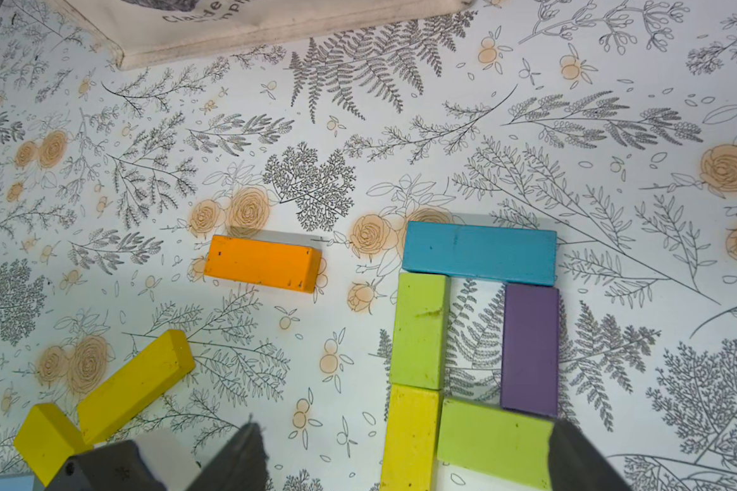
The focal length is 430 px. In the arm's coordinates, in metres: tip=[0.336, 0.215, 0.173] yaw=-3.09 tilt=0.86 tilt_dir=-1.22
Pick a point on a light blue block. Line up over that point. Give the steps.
Light blue block: at (447, 248)
Where the gripper would land: (493, 400)
Offset right in the image ≈ -0.021 m
Offset up in the image ≈ 0.079 m
Image right, in the arm's axes = (cos(yaw), sin(yaw)) = (cos(-3.09), sin(-3.09)) = (-0.999, -0.052)
Image up, in the arm's axes = (-sin(yaw), cos(yaw)) = (0.052, -0.999)
Move = offset right × image right + offset up × image up = -0.021 × (-0.999, -0.052) + 0.079 × (0.052, -0.999) = (0.025, -0.078) m
New position = tip + move = (0.336, 0.215) + (0.025, -0.078) = (0.361, 0.137) m
Distance to move = √(0.025² + (-0.078)²) = 0.082 m
Already lined up (within 0.02 m)? 0.082 ≥ 0.02, so no
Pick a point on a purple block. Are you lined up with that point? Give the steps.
Purple block: at (531, 303)
Where the gripper would land: (493, 400)
Offset right in the image ≈ 0.025 m
Offset up in the image ≈ 0.047 m
Image right, in the arm's axes = (cos(yaw), sin(yaw)) = (cos(-3.09), sin(-3.09)) = (-0.999, -0.052)
Image up, in the arm's axes = (-sin(yaw), cos(yaw)) = (0.052, -0.999)
Move = offset right × image right + offset up × image up = 0.025 × (-0.999, -0.052) + 0.047 × (0.052, -0.999) = (-0.023, -0.048) m
New position = tip + move = (0.336, 0.215) + (-0.023, -0.048) = (0.313, 0.167) m
Distance to move = √((-0.023)² + (-0.048)²) = 0.053 m
Lined up (within 0.02 m)? 0.053 ≥ 0.02, so no
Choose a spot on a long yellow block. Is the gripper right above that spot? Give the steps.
Long yellow block: at (164, 361)
Where the gripper would land: (493, 400)
Offset right in the image ≈ -0.223 m
Offset up in the image ≈ 0.018 m
Image right, in the arm's axes = (cos(yaw), sin(yaw)) = (cos(-3.09), sin(-3.09)) = (-0.999, -0.052)
Image up, in the arm's axes = (-sin(yaw), cos(yaw)) = (0.052, -0.999)
Move = offset right × image right + offset up × image up = -0.223 × (-0.999, -0.052) + 0.018 × (0.052, -0.999) = (0.224, -0.006) m
New position = tip + move = (0.336, 0.215) + (0.224, -0.006) = (0.560, 0.209) m
Distance to move = √(0.224² + (-0.006)²) = 0.224 m
Lined up (within 0.02 m)? 0.224 ≥ 0.02, so no
